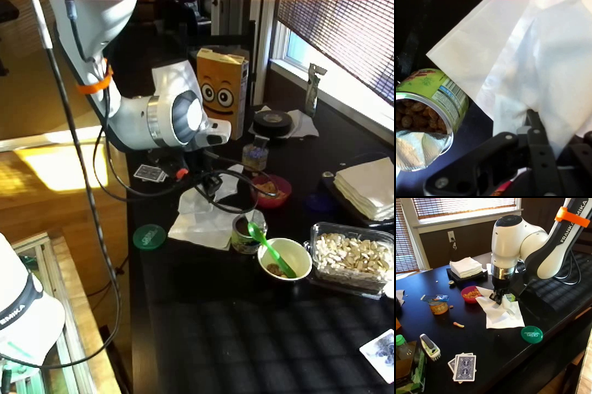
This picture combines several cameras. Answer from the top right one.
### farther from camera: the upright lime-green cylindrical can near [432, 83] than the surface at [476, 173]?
yes

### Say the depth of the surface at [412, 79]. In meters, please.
0.220m

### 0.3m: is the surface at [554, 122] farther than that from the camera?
no

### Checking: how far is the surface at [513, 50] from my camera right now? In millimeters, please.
213mm

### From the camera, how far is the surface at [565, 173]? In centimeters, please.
9.0cm

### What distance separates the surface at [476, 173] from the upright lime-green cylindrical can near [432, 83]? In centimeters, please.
14.6cm

